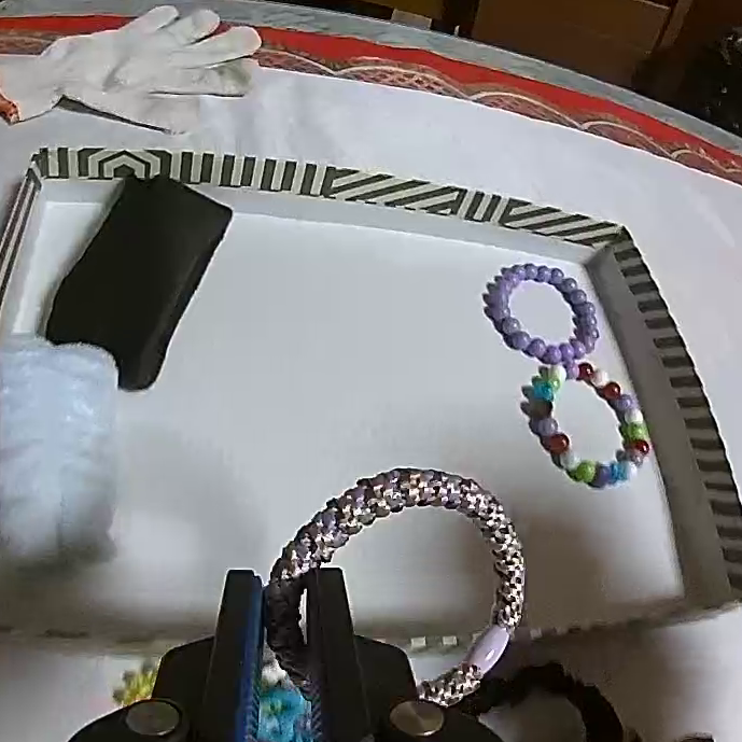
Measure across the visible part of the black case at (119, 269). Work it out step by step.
Real span: about 5.1 cm
Edge pixels: (82, 252), (189, 303)
Apparent span = sqrt((189 - 82)^2 + (303 - 252)^2) = 119 px
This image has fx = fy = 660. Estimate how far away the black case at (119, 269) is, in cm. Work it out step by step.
Distance from the camera = focal length * real span / apparent span = 660 * 5.1 / 119 = 28.3 cm
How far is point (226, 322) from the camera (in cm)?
29.5
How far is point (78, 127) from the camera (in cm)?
35.6
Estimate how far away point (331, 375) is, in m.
0.291
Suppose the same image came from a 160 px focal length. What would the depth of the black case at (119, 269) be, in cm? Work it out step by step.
Distance from the camera = focal length * real span / apparent span = 160 * 5.1 / 119 = 6.9 cm
